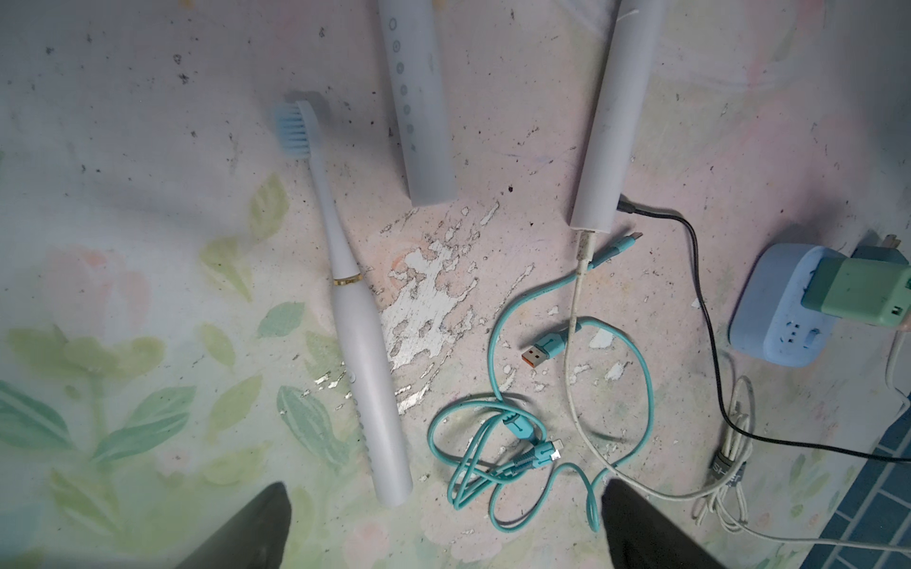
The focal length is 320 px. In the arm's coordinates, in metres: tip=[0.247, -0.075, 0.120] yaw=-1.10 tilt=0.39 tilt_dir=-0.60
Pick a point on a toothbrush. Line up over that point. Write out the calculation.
Toothbrush: at (358, 328)
Going straight down, the gripper lands at: (389, 355)
Offset right in the image: about -0.016 m
Offset up in the image: about 0.018 m
Image right, in the arm's axes = (cos(yaw), sin(yaw)) = (cos(-1.10), sin(-1.10)) = (0.454, -0.891)
Image up, in the arm's axes = (-sin(yaw), cos(yaw)) = (0.891, 0.454)
Move = offset right * image right + offset up * image up = -0.016 * (0.454, -0.891) + 0.018 * (0.891, 0.454) = (0.009, 0.022) m
Goal = tip + move = (0.247, -0.075) + (0.009, 0.022) = (0.256, -0.053) m
Distance to move = sqrt(0.009^2 + 0.022^2) = 0.024 m
Already lined up (within 0.02 m)? 0.024 >= 0.02, so no
